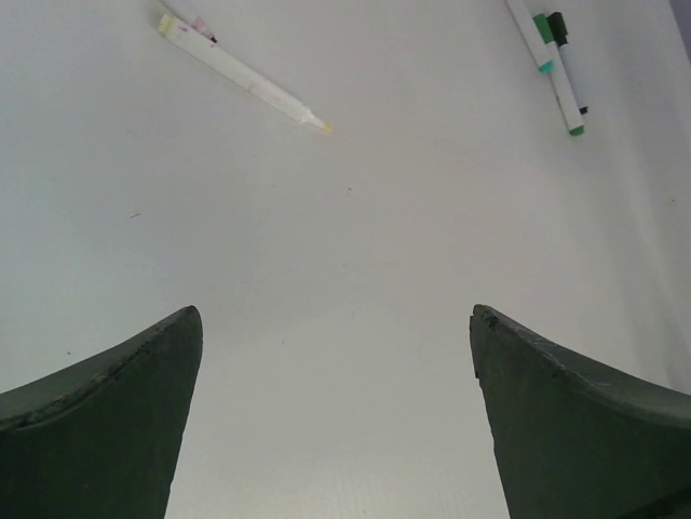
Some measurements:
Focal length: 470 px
Along the camera's viewing axis, the point at (636, 266) is 45 centimetres out.
distance from the point at (138, 152) to the point at (273, 137) is roughly 8 centimetres
Looking through the camera, the point at (230, 207) is about 25 centimetres away.
